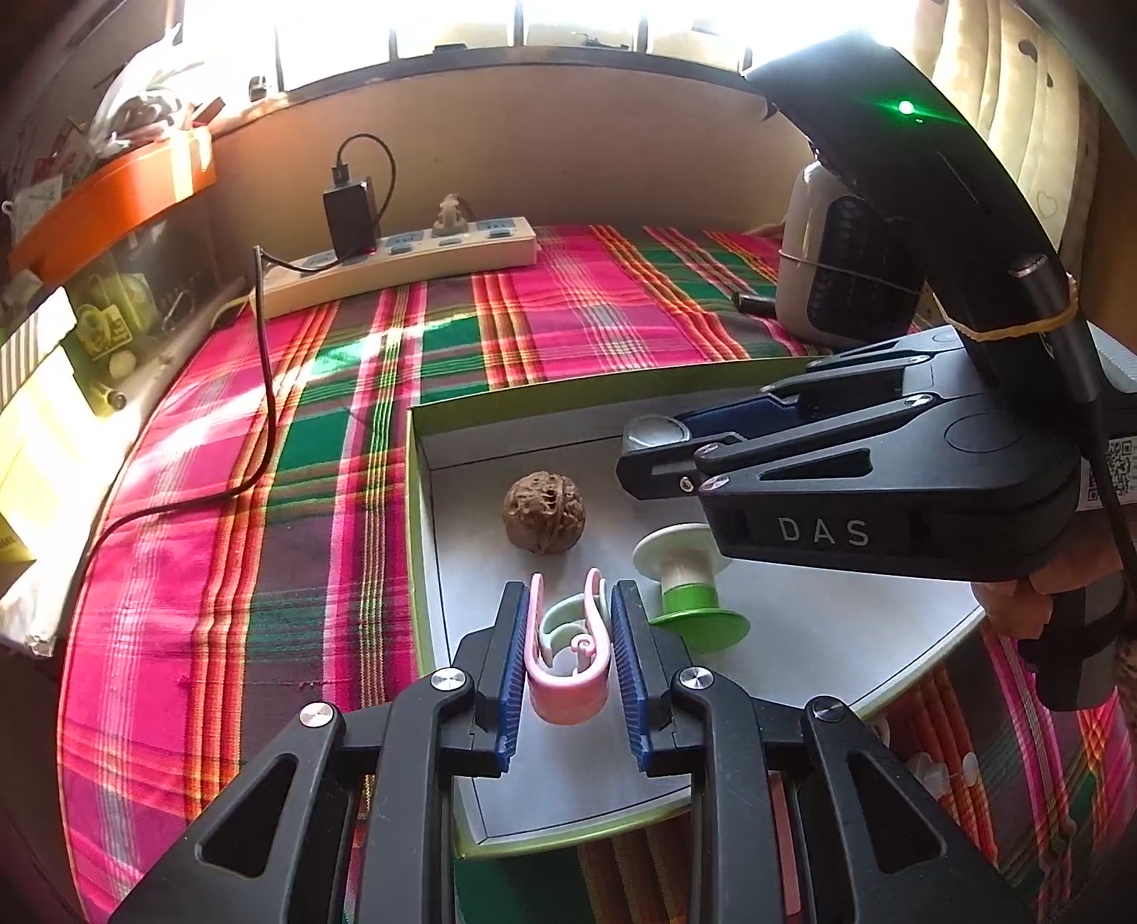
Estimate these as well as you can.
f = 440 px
The camera defines the axes x right, y down, z forward. What's the position of the walnut relative to it in cm?

(-0.8, 0.9, 13.9)

Give three numbers, x, y, z, in cm: the position of the grey heater relative to the camera, with axes x right, y down, z forward.

(18.1, -12.9, 22.2)

